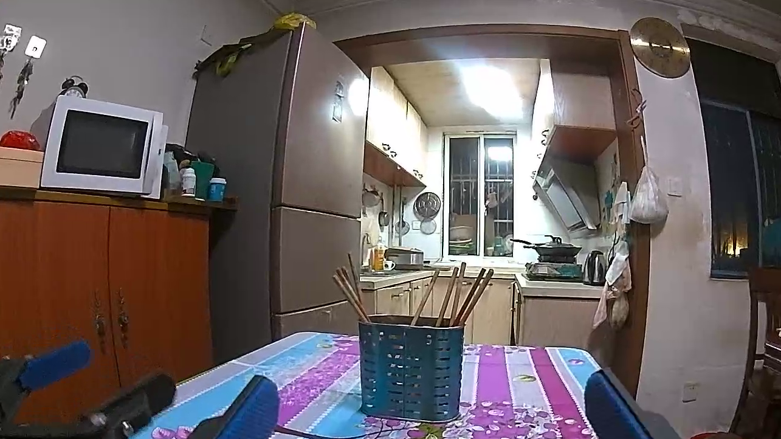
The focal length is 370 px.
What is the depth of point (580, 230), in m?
2.721
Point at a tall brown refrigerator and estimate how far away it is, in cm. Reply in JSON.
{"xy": [279, 126], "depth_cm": 110.6}
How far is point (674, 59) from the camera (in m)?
1.371
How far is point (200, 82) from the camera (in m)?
1.254
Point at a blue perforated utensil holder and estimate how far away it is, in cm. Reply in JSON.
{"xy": [408, 365], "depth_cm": 49.7}
